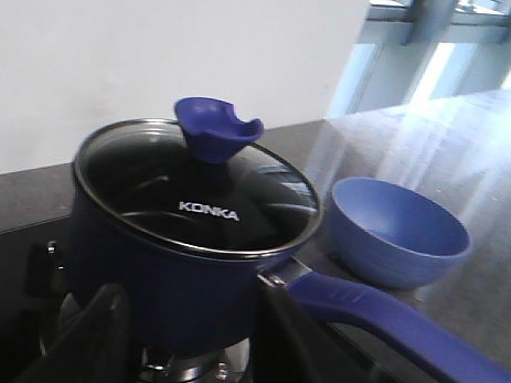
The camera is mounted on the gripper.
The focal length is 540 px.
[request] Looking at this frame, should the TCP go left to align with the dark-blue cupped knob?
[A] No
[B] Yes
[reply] [A]
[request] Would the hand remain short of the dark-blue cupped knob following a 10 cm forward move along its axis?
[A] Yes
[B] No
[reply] [A]
